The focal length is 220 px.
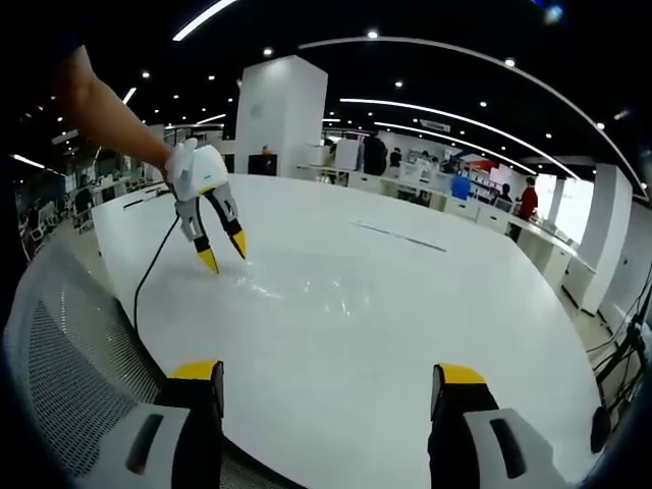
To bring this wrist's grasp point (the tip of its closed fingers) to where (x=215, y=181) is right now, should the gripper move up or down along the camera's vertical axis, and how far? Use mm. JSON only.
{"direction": "up", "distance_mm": 157}

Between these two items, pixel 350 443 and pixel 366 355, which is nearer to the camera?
pixel 350 443

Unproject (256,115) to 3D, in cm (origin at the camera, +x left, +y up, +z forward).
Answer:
(93.0, 195.0, 229.8)

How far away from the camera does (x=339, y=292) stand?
329mm

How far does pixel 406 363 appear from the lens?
21.7cm

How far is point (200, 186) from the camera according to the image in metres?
0.225

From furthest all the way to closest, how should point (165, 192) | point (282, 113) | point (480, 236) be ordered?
point (282, 113) → point (165, 192) → point (480, 236)

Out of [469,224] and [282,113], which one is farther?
[282,113]

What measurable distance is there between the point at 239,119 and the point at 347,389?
130.16 inches

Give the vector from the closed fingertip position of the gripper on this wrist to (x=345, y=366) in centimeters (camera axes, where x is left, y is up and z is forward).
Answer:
(-1.0, -5.7, 8.4)

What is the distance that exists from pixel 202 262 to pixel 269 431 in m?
0.321

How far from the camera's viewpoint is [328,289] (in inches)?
13.08

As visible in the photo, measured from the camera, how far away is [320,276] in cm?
36.4

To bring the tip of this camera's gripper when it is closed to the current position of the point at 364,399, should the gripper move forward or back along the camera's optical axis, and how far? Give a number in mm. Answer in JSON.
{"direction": "forward", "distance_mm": 48}

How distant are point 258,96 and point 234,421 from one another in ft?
10.528

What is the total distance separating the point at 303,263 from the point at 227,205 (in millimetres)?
170

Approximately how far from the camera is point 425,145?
464.4 cm

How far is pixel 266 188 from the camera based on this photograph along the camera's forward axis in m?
1.013

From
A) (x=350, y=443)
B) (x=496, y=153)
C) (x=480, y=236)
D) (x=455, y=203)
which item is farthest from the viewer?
(x=496, y=153)

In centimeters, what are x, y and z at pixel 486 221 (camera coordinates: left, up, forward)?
(-171.7, 42.6, 181.6)

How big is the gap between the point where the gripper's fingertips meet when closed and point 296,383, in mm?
97

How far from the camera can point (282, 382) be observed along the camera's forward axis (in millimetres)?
186

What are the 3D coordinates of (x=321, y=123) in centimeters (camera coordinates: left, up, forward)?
(6.7, 210.0, 281.4)

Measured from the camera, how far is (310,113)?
8.277 ft

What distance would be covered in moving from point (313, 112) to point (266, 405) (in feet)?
10.875

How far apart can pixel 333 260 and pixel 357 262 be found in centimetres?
4.6

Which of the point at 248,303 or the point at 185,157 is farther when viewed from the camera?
the point at 248,303
